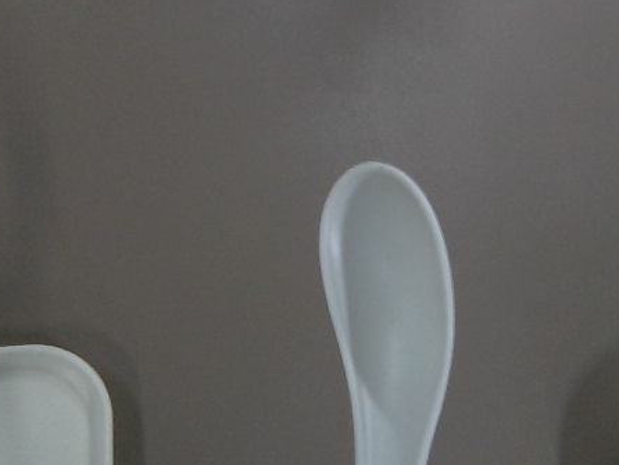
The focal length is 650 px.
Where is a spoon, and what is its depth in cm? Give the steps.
Pixel: (383, 251)
Edges: (343, 362), (451, 349)
Apparent size = sqrt((451 - 343)^2 + (362 - 349)^2) = 109 px
Physical size ≈ 3.3 cm
Depth = focal length * physical size / apparent size = 650 * 3.3 / 109 = 19.7 cm
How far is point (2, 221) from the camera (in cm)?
30.0
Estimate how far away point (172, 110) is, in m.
0.341
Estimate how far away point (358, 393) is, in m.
0.191
